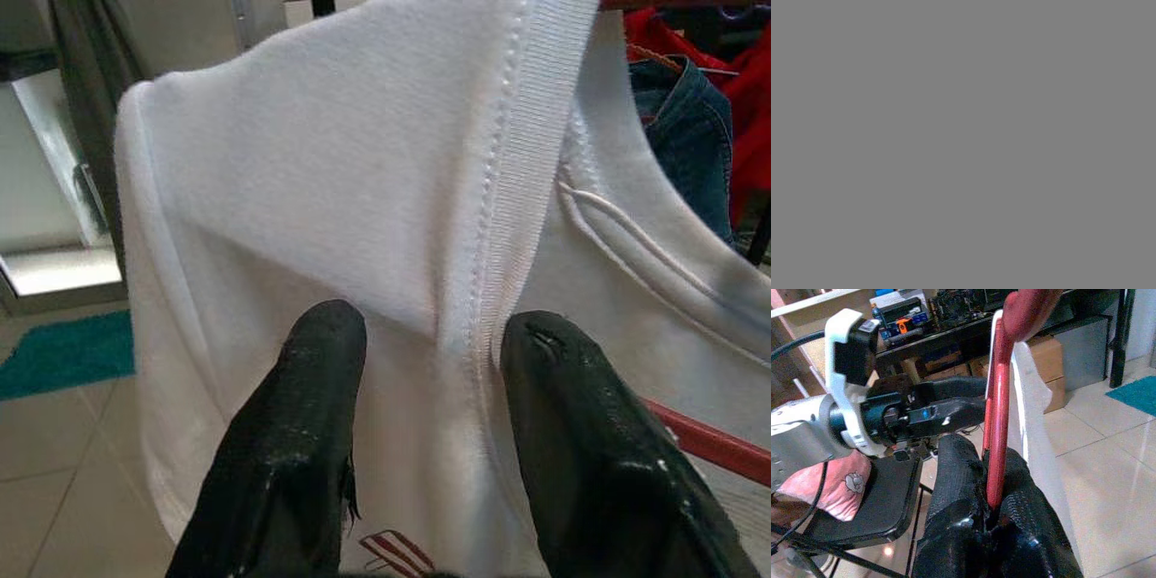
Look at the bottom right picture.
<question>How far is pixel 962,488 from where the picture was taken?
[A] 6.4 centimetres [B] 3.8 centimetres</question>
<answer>[A] 6.4 centimetres</answer>
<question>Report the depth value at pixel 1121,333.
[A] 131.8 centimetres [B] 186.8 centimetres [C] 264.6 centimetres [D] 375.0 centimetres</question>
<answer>[A] 131.8 centimetres</answer>
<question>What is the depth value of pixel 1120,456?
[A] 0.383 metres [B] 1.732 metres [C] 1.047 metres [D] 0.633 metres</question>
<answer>[C] 1.047 metres</answer>
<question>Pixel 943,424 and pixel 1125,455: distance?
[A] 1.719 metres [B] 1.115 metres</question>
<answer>[B] 1.115 metres</answer>
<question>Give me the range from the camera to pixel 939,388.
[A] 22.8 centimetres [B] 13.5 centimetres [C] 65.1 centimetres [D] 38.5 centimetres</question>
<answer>[A] 22.8 centimetres</answer>
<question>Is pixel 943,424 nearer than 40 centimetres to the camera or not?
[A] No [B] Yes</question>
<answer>[B] Yes</answer>
